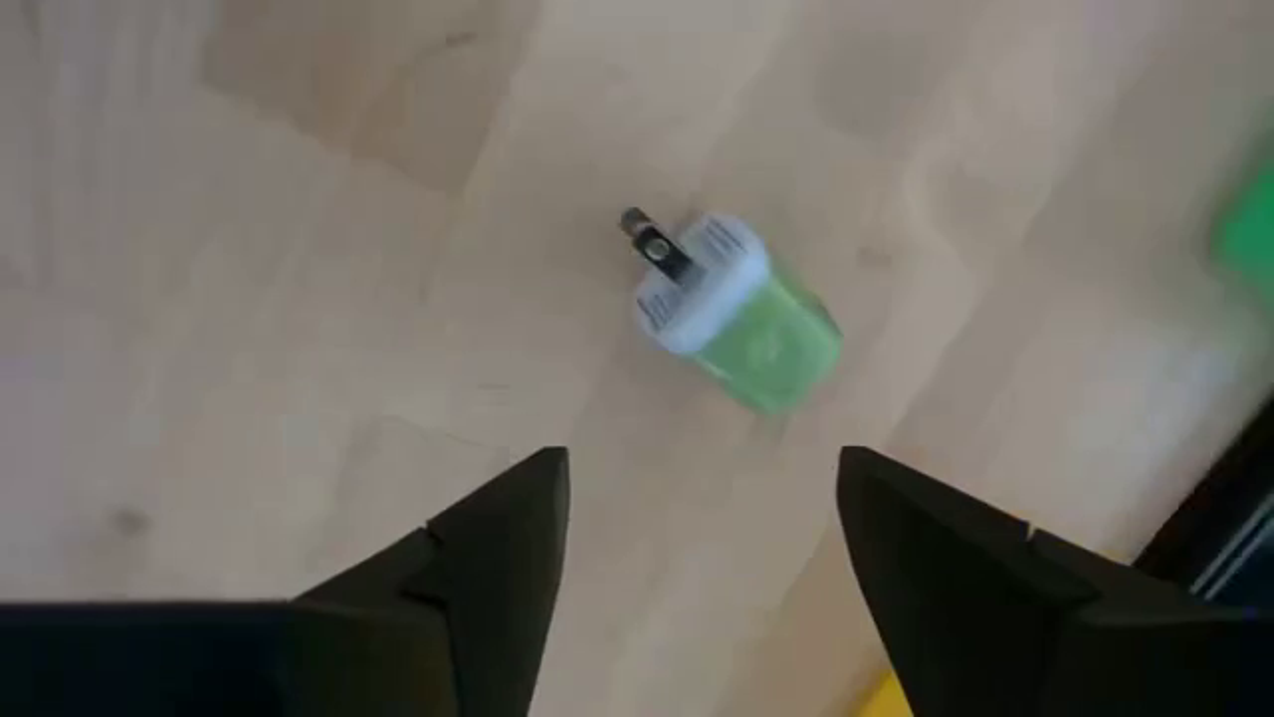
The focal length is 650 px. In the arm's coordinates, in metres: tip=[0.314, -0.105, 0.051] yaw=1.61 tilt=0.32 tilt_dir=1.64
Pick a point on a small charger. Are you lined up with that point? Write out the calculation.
Small charger: pixel (731, 313)
Spot straight below the gripper: (612, 364)
Offset right in the image ≈ 0.016 m
Offset up in the image ≈ 0.019 m
Image right, in the arm's axes = (cos(yaw), sin(yaw)) = (cos(1.61), sin(1.61)) = (-0.039, 0.999)
Image up, in the arm's axes = (-sin(yaw), cos(yaw)) = (-0.999, -0.039)
Move = offset right × image right + offset up × image up = 0.016 × (-0.039, 0.999) + 0.019 × (-0.999, -0.039) = (-0.020, 0.015) m
Goal = tip + move = (0.314, -0.105) + (-0.020, 0.015) = (0.294, -0.090) m
Distance to move = √((-0.020)² + 0.015²) = 0.025 m
Lined up (within 0.02 m)? 0.025 ≥ 0.02, so no
